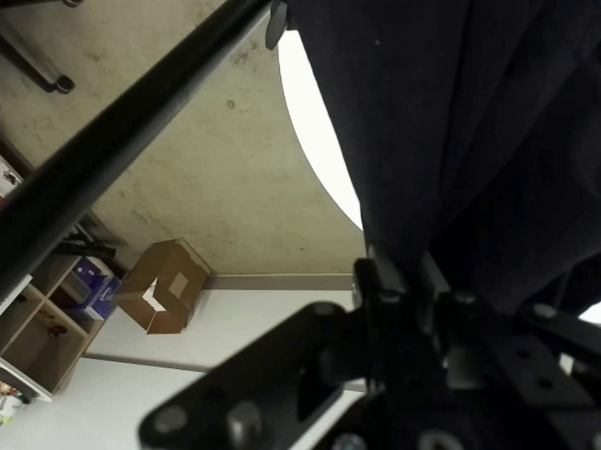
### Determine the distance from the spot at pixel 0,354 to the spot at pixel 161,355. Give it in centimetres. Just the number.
81.7

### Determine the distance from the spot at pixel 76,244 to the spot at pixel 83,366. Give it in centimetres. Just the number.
86.0

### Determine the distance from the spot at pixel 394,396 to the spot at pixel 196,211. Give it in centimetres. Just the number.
232.0

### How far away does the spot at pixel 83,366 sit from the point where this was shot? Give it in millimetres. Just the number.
2889

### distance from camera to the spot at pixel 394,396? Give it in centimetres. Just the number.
8.5

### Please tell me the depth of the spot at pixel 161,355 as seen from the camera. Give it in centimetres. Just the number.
270.7

